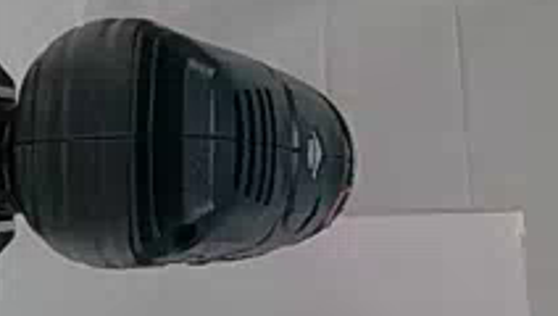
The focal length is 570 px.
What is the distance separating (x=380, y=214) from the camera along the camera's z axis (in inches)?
13.67

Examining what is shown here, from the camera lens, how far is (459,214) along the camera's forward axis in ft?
1.154

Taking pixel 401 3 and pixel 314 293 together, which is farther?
pixel 401 3

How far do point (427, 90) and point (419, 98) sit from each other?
0.020 metres

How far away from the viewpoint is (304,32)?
981 mm

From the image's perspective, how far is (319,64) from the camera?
977 mm

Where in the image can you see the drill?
[211,154]

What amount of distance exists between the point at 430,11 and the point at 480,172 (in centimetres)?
29.1

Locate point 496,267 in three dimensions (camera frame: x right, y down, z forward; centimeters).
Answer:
(13.0, 6.6, 35.1)

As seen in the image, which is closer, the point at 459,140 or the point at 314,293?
the point at 314,293

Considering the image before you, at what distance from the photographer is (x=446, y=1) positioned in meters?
1.016

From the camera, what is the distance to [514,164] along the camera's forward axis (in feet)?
3.261

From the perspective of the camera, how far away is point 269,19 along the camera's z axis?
976mm

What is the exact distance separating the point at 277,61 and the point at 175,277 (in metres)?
0.682

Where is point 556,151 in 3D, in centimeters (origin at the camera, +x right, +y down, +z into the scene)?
(47.5, -1.1, 100.6)

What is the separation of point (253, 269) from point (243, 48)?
67.9cm

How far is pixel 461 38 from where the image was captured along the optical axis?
39.83 inches
